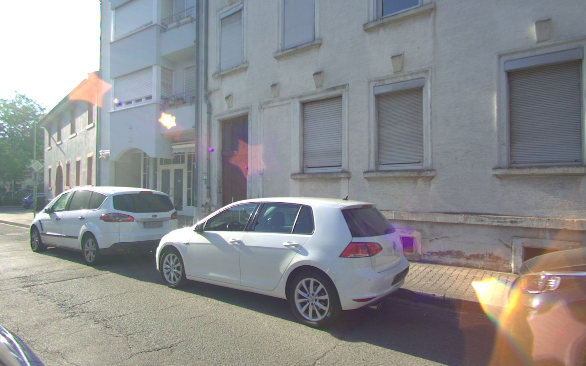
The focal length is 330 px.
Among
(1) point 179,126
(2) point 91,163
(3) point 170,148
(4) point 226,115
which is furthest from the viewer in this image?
(2) point 91,163

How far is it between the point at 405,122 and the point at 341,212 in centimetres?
396

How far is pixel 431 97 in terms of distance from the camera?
657cm

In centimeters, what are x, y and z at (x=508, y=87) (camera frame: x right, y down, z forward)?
(374, -162, 591)

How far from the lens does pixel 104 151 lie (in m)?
14.3

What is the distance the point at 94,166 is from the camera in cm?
1540

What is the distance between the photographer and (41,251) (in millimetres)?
7822

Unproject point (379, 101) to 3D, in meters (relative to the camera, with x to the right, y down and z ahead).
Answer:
(1.89, -1.74, 7.36)

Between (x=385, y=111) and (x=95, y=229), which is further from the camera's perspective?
(x=385, y=111)

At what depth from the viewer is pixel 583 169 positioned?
5.30 metres

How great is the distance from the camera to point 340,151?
7891 millimetres

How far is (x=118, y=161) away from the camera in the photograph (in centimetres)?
1550

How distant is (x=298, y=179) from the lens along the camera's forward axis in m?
8.40

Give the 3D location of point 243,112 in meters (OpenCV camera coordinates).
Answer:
(-1.46, -2.03, 9.74)

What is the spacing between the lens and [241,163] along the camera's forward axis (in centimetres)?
984

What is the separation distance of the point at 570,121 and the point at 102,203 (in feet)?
28.1

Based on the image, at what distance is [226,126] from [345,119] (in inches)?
175

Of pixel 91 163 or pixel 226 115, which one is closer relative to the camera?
pixel 226 115

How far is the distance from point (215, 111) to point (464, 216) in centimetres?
738

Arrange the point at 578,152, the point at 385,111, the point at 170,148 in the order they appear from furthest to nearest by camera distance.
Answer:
the point at 170,148 > the point at 385,111 > the point at 578,152

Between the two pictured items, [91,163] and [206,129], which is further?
[91,163]

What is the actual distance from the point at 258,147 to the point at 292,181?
4.85 ft

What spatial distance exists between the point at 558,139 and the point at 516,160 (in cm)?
64
